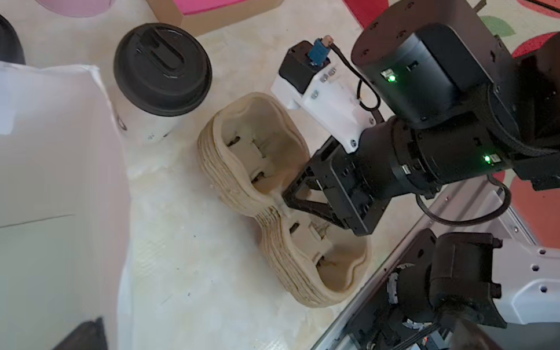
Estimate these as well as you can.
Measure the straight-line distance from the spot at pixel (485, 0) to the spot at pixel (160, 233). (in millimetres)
Approx. 559 mm
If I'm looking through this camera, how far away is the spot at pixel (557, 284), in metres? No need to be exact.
Approx. 0.36 m
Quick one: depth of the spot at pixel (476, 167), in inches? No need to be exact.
Approx. 9 in
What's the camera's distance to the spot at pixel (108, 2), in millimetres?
Approx. 441 mm
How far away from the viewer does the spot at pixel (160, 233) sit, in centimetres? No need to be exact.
Approx. 42 cm
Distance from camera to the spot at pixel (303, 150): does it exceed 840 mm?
No
